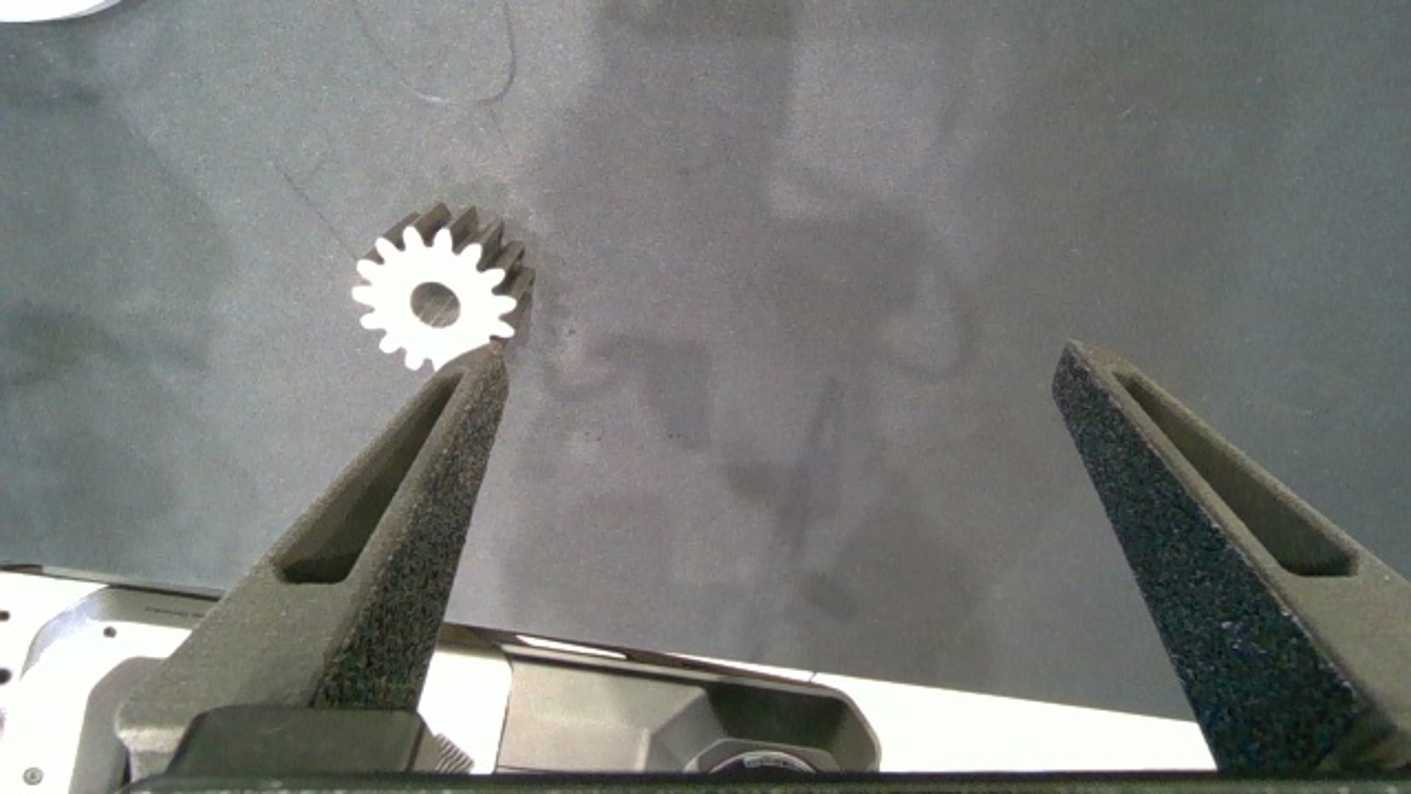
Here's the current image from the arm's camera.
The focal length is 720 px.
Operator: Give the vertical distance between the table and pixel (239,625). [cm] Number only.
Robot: 19.3
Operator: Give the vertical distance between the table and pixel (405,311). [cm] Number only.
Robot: 3.1
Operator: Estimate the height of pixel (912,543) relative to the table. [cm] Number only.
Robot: 0.0
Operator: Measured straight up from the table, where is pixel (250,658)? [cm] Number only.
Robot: 19.7
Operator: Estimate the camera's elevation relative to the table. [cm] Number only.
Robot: 24.5
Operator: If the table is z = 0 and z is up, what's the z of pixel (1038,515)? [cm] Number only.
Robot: 0.0
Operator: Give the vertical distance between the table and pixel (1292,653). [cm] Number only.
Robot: 19.6
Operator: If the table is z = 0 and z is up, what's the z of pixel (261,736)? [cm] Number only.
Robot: 20.6
